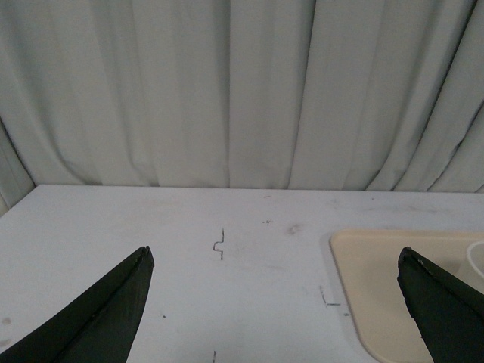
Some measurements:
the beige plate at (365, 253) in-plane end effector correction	18.0 centimeters right; 24.8 centimeters down
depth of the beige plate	45.7 centimeters
